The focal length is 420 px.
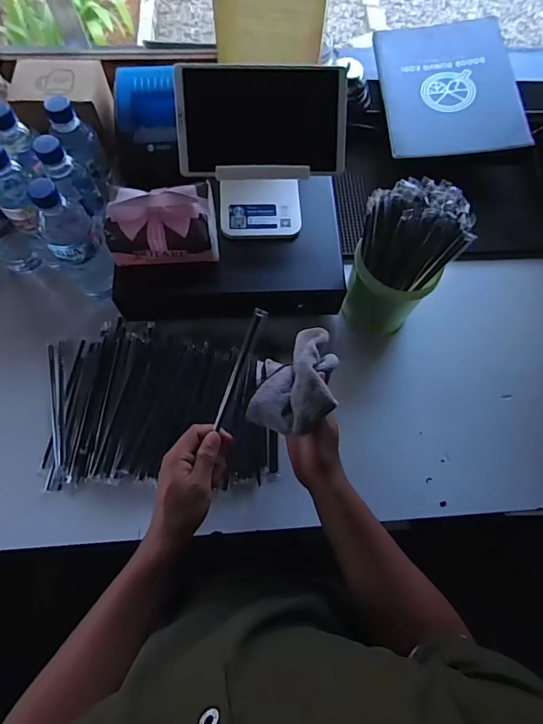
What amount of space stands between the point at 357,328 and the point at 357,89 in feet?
1.429

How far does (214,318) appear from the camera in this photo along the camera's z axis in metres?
0.738

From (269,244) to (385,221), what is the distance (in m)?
0.173

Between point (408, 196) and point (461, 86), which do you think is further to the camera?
point (461, 86)

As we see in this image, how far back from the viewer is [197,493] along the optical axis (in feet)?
1.500

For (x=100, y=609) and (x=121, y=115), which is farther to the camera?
(x=121, y=115)

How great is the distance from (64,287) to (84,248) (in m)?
0.171

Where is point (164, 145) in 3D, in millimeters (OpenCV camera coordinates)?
(-148, -301, 587)

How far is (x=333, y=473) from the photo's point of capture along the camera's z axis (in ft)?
1.565

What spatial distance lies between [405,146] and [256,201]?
0.292 meters

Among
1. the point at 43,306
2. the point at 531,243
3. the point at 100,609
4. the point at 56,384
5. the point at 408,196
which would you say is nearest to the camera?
the point at 100,609

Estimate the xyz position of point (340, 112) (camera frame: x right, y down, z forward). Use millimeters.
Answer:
(87, -313, 531)

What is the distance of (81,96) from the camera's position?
0.572 metres

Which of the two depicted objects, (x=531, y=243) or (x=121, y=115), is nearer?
(x=121, y=115)

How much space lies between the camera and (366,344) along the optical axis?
67.8 centimetres

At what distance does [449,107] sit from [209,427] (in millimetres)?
708

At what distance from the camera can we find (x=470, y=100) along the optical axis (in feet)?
2.461

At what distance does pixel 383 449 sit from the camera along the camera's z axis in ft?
2.164

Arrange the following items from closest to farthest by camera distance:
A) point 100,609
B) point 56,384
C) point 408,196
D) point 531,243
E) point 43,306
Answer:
point 100,609
point 408,196
point 56,384
point 43,306
point 531,243

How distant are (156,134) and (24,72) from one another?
0.191 metres

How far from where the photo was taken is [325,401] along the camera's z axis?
1.484 feet

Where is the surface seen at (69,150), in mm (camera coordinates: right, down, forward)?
(-273, -285, 571)

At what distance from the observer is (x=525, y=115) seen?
733mm
